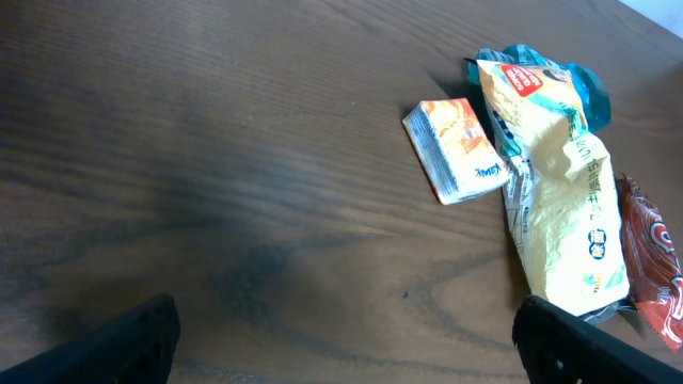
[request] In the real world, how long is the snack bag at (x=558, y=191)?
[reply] Approximately 17.4 cm.
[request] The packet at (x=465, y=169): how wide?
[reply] Approximately 5.2 cm.
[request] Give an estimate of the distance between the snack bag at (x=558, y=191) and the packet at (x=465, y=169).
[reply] Approximately 7.1 cm.
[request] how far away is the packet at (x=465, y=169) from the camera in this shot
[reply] Approximately 23.5 cm.
